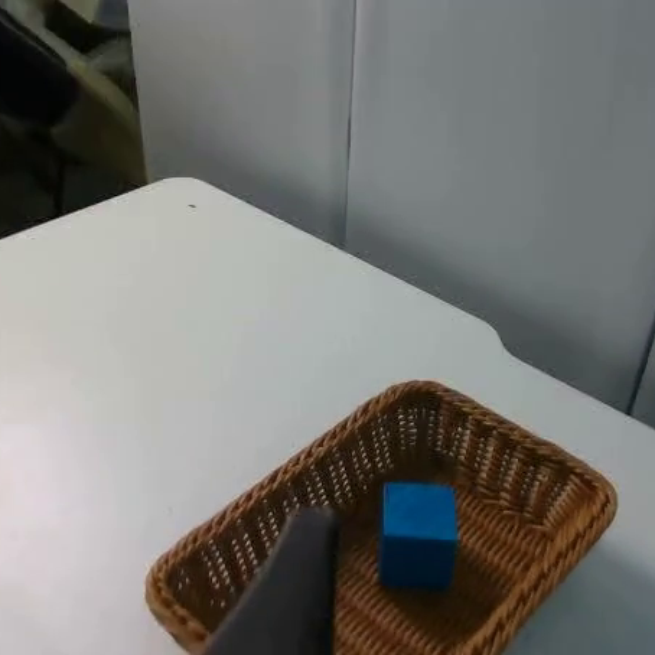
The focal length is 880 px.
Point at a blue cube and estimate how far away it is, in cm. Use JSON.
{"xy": [420, 514], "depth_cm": 61.1}
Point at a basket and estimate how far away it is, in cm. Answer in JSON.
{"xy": [535, 507], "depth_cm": 68.3}
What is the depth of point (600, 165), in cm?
79.6
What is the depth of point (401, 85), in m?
0.923
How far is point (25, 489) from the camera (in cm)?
69.2
